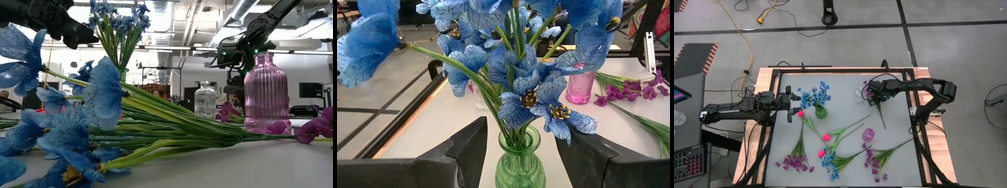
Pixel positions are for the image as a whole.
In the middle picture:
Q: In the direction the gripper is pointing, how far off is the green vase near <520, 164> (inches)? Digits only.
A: 2.8
